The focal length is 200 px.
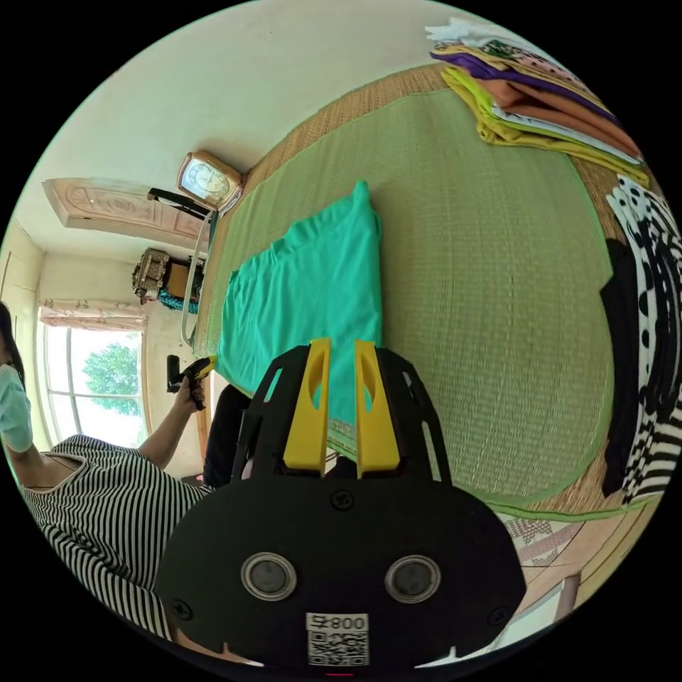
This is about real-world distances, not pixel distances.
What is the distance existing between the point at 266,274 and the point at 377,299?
34.7cm

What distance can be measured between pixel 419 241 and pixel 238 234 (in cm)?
78.8

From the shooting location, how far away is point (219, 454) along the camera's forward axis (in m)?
0.484

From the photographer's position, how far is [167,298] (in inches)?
74.56

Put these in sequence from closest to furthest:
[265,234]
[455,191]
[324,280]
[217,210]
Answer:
[455,191], [324,280], [265,234], [217,210]

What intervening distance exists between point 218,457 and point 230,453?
0.046m

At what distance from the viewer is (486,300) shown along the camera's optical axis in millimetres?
185

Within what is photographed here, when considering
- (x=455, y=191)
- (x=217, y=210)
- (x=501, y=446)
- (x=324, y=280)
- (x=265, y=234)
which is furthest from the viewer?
(x=217, y=210)

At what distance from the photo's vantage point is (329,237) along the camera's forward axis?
1.072 feet

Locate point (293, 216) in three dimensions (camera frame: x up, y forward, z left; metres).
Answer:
(0.325, 0.432, 0.130)

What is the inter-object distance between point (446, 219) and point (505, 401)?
0.757 feet

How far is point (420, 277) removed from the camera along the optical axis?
234 mm

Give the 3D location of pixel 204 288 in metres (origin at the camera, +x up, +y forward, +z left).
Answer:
(0.347, 0.995, 0.845)

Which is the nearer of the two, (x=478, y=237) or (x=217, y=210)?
(x=478, y=237)

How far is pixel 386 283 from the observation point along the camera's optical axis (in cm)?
26.4

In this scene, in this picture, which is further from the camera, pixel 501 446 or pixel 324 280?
pixel 324 280

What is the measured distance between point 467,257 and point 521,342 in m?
0.115

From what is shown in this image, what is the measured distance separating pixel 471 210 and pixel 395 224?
0.111 meters

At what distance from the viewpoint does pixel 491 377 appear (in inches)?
6.95

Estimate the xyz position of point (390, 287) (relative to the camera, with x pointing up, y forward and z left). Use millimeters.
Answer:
(80, 260, -60)

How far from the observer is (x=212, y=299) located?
837 mm

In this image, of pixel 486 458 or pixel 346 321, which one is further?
pixel 346 321

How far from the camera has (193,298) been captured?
2086 mm
